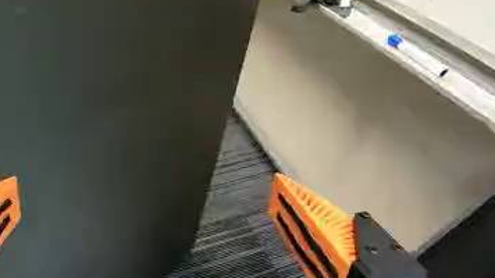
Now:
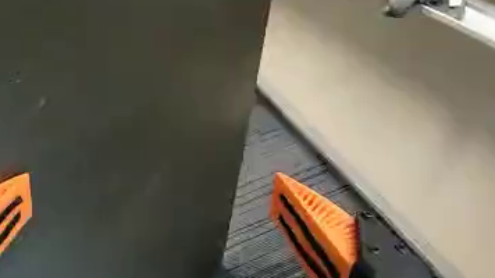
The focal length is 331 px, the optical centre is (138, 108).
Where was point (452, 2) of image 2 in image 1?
[342, 3]
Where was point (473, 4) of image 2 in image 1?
[358, 7]
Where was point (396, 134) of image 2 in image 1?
[318, 123]
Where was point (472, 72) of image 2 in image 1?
[370, 69]
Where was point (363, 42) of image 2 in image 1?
[297, 43]
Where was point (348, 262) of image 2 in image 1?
on the gripper
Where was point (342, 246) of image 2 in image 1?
on the gripper
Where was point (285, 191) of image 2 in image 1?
on the gripper
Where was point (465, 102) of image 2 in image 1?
[365, 94]
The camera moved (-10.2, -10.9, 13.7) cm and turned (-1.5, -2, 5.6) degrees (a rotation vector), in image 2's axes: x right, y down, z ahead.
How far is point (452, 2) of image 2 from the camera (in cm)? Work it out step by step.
Match in image 1: (342, 3)
Lens distortion: too large to triangulate
Depth by eye ≈ 57.3 cm
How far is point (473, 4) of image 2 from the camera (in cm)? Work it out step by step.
Match in image 1: (358, 7)
Lens distortion: too large to triangulate
Depth by eye ≈ 56.5 cm
